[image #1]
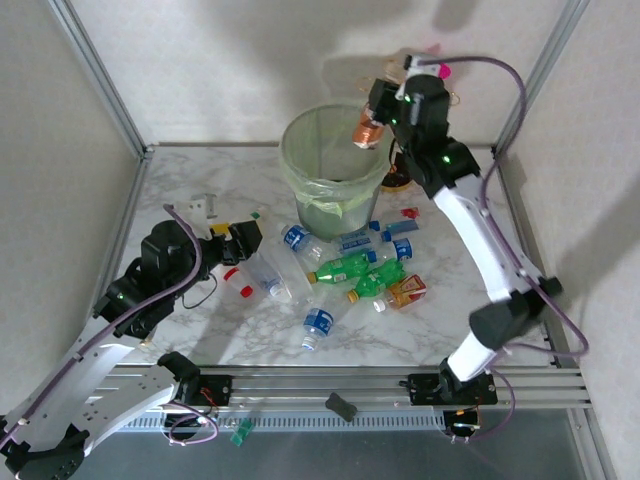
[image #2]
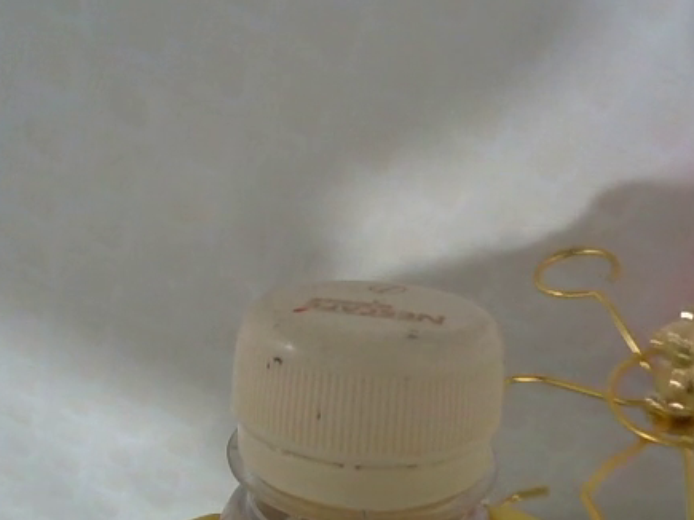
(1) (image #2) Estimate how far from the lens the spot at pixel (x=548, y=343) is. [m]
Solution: 0.444 meters
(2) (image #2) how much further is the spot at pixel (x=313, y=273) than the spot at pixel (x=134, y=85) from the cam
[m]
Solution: 0.059 meters
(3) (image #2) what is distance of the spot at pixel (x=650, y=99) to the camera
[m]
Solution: 0.349 meters
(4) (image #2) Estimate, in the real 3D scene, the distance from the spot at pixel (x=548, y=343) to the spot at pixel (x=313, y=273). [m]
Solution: 0.174 meters
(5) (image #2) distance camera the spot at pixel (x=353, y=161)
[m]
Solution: 0.384 meters
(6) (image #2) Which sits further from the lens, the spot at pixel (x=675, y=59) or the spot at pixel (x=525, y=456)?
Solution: the spot at pixel (x=525, y=456)
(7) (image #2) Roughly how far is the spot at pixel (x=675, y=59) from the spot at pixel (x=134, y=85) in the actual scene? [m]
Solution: 0.298 meters
